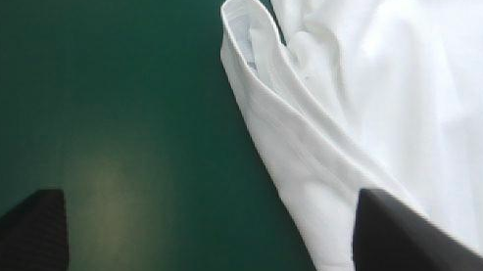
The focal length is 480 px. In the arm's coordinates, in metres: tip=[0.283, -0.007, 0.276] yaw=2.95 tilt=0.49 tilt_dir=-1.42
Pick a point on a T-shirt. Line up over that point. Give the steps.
T-shirt: pixel (392, 90)
Going straight down, the gripper lands at: (264, 172)
Offset right in the picture ≈ 0.079 m
Offset up in the picture ≈ 0.048 m
Picture right, in the arm's axes = (cos(yaw), sin(yaw)) = (cos(2.95), sin(2.95)) = (-0.982, 0.190)
Picture up, in the arm's axes = (-sin(yaw), cos(yaw)) = (-0.190, -0.982)
Move = offset right × picture right + offset up × picture up = 0.079 × (-0.982, 0.190) + 0.048 × (-0.190, -0.982) = (-0.087, -0.032) m
Goal = tip + move = (0.283, -0.007) + (-0.087, -0.032) = (0.196, -0.039) m
Length of the move = √((-0.087)² + (-0.032)²) = 0.093 m
Lined up before the move (within 0.02 m)? 0.093 ≥ 0.02, so no
